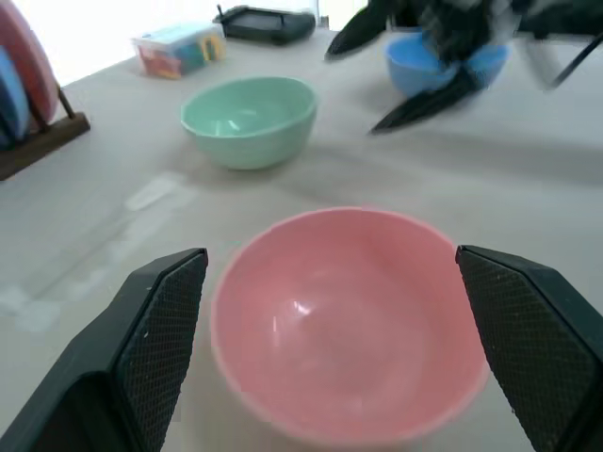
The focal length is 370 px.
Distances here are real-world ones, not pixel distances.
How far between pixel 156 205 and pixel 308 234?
0.17 metres

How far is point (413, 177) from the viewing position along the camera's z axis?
1.073ft

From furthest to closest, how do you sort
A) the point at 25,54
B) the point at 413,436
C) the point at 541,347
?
the point at 25,54 → the point at 413,436 → the point at 541,347

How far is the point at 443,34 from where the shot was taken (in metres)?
0.26

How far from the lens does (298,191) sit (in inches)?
13.02

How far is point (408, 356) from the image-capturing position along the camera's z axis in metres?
0.20

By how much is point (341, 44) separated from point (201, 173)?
17.5cm

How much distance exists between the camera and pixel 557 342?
0.06 meters

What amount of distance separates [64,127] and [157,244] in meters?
0.26

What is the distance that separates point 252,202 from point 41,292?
173mm

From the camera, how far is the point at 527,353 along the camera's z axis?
0.07 meters

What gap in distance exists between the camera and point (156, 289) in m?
0.07

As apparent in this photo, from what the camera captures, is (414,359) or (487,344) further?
(414,359)

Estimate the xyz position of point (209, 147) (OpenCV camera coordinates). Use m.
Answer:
(-0.082, -0.072, 0.331)

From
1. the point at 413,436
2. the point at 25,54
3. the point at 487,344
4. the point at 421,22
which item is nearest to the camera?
the point at 487,344

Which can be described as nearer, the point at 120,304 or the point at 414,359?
the point at 120,304

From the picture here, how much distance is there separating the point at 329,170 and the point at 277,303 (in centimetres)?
15.4

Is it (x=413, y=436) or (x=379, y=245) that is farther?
(x=379, y=245)

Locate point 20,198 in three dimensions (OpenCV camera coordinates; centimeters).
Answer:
(-28.5, -3.0, 37.4)

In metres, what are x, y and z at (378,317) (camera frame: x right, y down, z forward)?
(0.046, 0.054, 0.224)

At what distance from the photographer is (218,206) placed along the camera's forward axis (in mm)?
327

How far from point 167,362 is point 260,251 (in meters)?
0.16

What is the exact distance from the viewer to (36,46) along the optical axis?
0.39 meters
